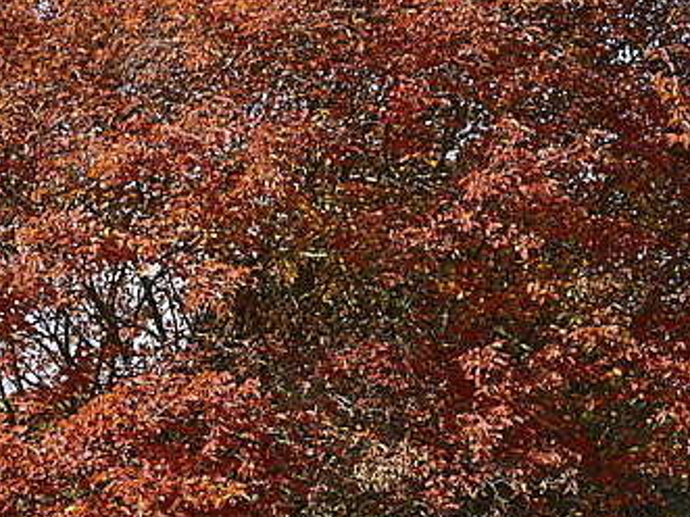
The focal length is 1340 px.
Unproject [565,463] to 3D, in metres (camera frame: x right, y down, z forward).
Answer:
(1.32, 1.23, 8.05)

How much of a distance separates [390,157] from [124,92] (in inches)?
68.7

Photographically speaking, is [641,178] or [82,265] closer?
[82,265]

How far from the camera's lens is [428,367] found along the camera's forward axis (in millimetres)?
7655

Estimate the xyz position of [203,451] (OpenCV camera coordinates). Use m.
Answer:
(-0.68, 0.93, 6.39)

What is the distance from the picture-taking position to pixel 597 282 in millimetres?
8093

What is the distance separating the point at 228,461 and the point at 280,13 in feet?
8.10

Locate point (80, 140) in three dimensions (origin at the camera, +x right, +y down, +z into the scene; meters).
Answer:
(-1.43, -0.64, 7.14)

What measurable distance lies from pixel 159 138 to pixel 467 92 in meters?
2.05

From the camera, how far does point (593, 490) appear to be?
876cm

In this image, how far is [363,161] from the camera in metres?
8.35

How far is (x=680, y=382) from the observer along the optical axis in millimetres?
7957

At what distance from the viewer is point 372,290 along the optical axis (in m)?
8.53

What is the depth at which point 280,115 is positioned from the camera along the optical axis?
781 centimetres

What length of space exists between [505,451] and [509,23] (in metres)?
2.46

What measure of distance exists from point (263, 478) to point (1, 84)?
2.83 metres

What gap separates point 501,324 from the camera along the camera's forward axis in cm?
850

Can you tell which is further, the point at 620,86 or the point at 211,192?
the point at 620,86

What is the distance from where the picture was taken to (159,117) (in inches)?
290

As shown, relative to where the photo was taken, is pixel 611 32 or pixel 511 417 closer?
pixel 511 417

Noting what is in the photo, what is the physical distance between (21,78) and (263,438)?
2.59 metres
